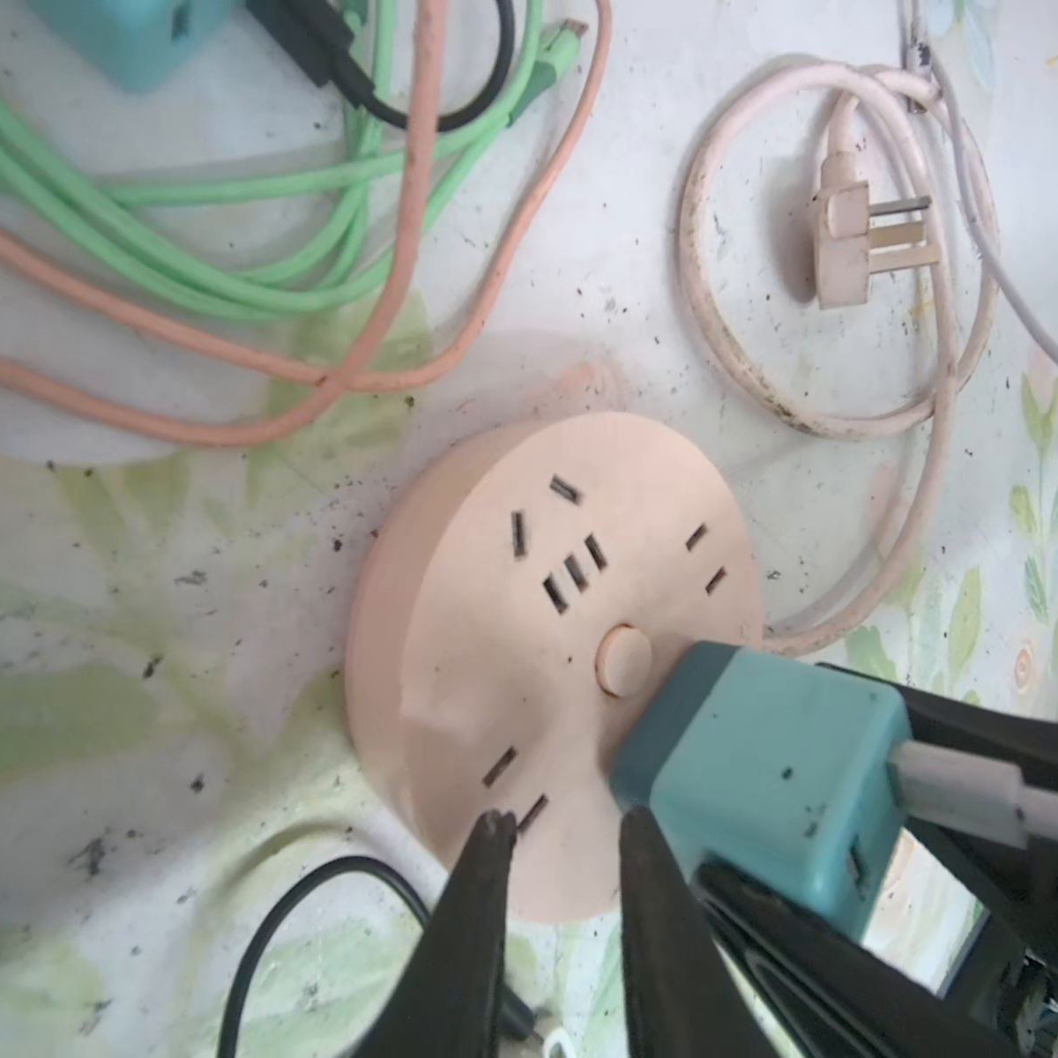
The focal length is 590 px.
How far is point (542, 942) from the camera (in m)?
0.154
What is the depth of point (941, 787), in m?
0.099
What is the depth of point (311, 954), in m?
0.122
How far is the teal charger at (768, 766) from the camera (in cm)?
10.2
